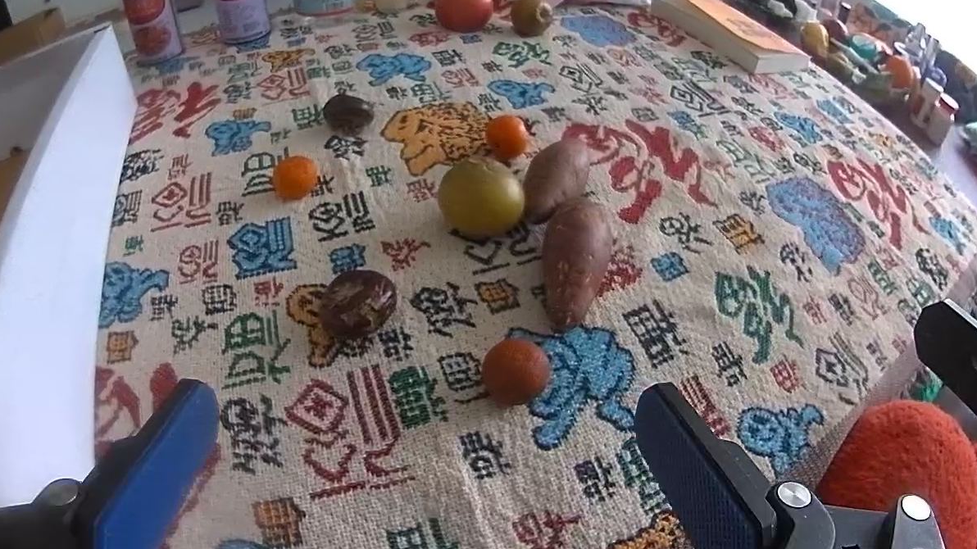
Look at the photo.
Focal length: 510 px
<question>quick q: the red apple near (x=465, y=5) or the small orange near (x=515, y=370), which is smaller in real life?</question>
<answer>the small orange</answer>
<question>Compared with the tangerine near (x=506, y=136), is the dark passion fruit near (x=356, y=302) on the right or the left in the picture?</question>
<answer>left</answer>
<question>hey, quick one: if someone slid the tangerine near (x=506, y=136) over to the brownish fruit near (x=530, y=15), would it be getting closer to the camera or farther from it?</question>
<answer>farther</answer>
